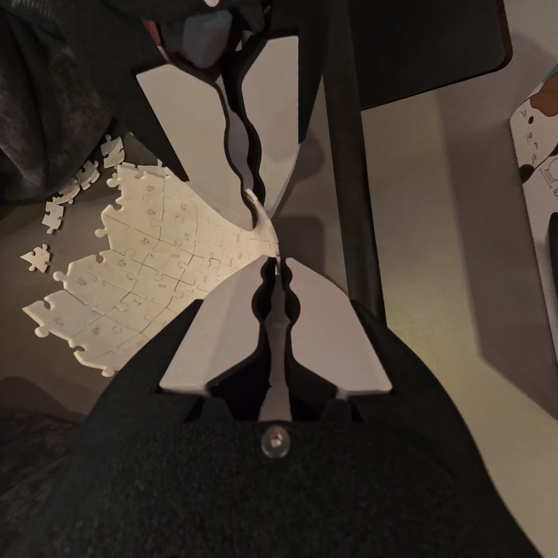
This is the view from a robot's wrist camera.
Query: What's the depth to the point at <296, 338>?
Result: About 7.8 cm.
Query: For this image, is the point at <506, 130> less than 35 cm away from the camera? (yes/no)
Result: Yes.
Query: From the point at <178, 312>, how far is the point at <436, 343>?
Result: About 18.7 cm.
